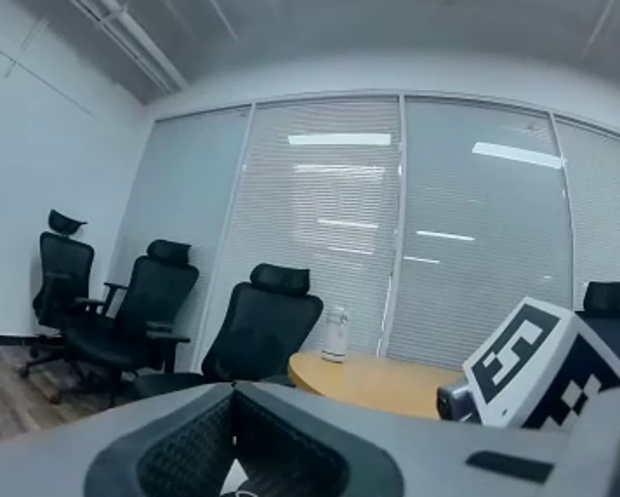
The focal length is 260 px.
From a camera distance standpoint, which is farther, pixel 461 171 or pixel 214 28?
pixel 214 28

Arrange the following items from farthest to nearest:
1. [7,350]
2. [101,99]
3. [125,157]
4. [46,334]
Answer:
[125,157], [101,99], [46,334], [7,350]

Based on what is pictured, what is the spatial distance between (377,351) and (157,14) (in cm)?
327.1

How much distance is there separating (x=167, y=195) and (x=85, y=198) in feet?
2.50

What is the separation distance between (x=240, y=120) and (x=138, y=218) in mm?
1163

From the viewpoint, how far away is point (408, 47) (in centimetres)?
172.8

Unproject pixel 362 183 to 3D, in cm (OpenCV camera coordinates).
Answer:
(31.2, -37.6, 157.0)

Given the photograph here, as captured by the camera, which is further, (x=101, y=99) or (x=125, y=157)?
(x=125, y=157)

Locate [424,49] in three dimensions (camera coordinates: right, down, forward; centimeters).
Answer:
(92.7, -141.4, 170.2)

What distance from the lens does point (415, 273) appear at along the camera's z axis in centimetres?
141.8

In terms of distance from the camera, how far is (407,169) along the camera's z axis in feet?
5.05

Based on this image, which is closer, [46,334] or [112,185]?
[46,334]

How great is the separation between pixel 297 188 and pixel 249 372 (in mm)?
1092

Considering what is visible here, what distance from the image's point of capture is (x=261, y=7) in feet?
6.41

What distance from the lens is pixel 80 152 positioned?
1.53 meters

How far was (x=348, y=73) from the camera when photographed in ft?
5.76

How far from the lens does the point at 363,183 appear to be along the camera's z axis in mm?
1568

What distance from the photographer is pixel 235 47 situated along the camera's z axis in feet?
6.67

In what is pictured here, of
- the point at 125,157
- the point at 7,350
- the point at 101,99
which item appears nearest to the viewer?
the point at 7,350

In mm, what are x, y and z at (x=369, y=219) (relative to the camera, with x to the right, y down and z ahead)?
(332, -158, 1519)

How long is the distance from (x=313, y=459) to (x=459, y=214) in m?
1.61

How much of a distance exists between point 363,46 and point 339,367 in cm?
216.4

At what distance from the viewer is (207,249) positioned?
1.65 meters
